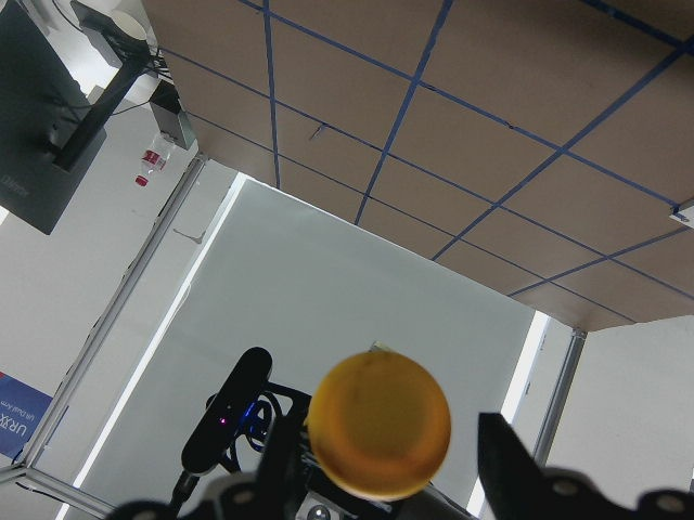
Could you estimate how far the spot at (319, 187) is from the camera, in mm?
1283 millimeters
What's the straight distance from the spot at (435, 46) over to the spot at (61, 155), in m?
0.870 meters
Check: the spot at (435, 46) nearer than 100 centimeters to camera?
Yes
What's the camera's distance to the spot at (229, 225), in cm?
253.8 centimeters
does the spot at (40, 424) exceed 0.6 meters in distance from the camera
Yes
